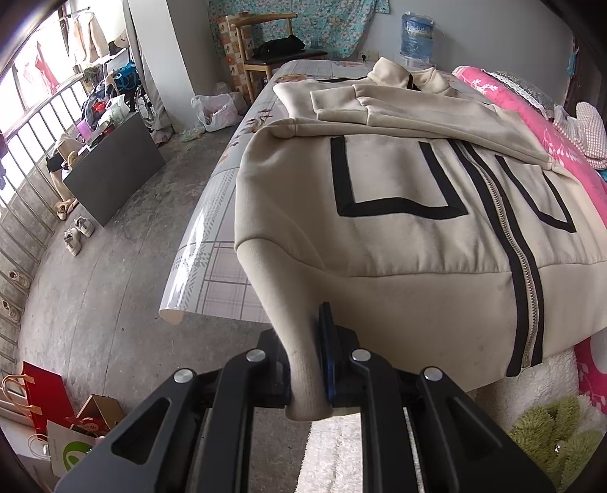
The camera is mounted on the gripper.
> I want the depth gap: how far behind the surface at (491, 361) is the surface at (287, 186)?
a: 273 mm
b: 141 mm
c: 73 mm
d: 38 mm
c
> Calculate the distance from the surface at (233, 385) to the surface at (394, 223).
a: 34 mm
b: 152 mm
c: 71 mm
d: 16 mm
b
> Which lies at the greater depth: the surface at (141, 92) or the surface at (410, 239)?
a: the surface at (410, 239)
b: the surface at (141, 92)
b
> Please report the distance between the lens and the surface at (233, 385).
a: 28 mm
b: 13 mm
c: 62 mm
c
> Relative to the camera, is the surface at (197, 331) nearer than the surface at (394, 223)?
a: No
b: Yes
a
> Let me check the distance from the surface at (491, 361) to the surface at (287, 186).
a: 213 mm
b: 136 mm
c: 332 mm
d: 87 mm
a
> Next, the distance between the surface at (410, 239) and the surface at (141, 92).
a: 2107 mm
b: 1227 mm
a
